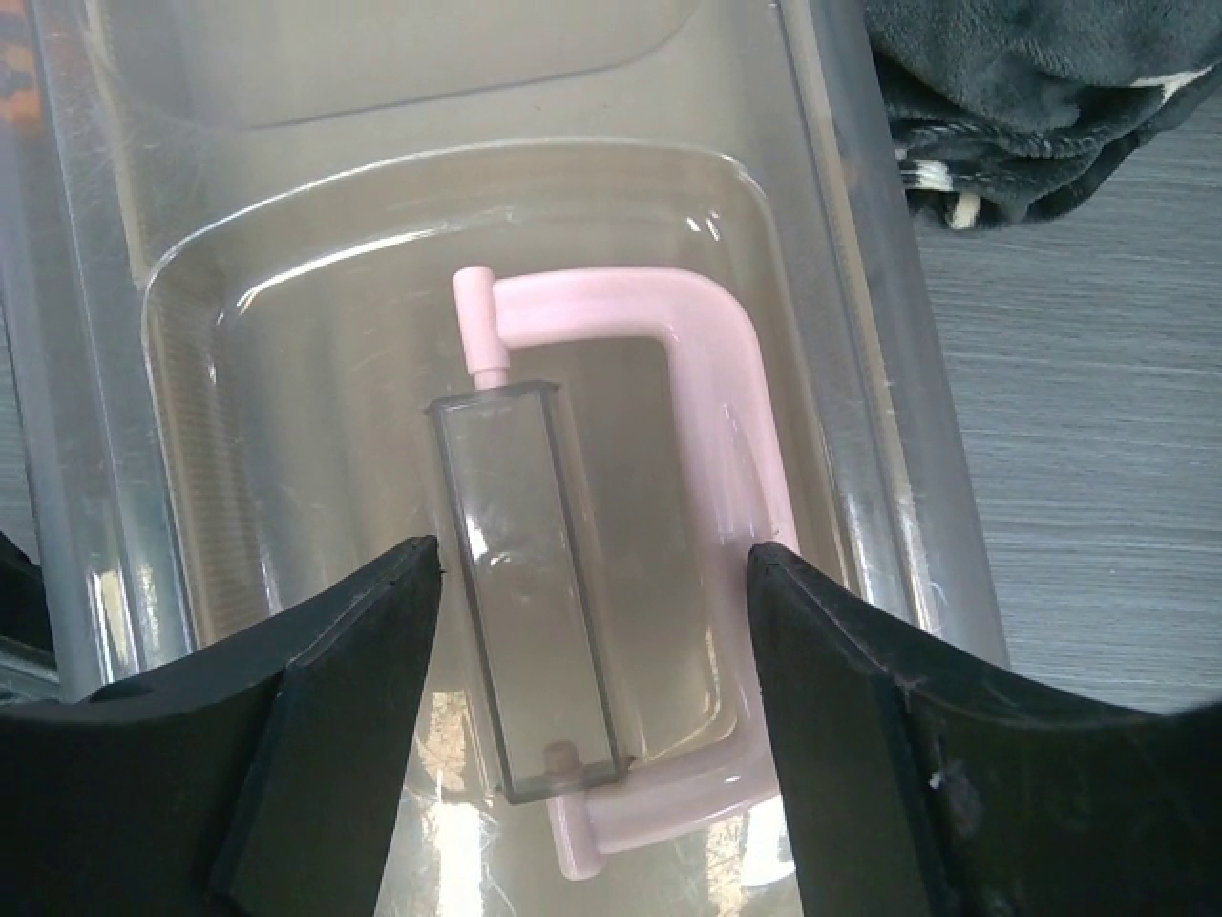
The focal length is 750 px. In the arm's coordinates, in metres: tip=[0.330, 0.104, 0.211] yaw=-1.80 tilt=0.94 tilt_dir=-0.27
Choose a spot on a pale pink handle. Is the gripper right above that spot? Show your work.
Pale pink handle: pixel (673, 797)
Where the gripper would land: (589, 556)
Error right in the picture ≈ 0.014 m
Error up in the picture ≈ -0.044 m
Picture right, in the arm's axes = (cos(yaw), sin(yaw)) = (cos(-1.80), sin(-1.80)) = (-0.227, -0.974)
Picture up, in the arm's axes = (-sin(yaw), cos(yaw)) = (0.974, -0.227)
Move = error right × picture right + error up × picture up = 0.014 × (-0.227, -0.974) + (-0.044) × (0.974, -0.227) = (-0.046, -0.004) m
Target = tip + move = (0.330, 0.104) + (-0.046, -0.004) = (0.284, 0.100) m
Distance to move = √((-0.046)² + (-0.004)²) = 0.046 m
Lined up (within 0.02 m)? 0.046 ≥ 0.02, so no
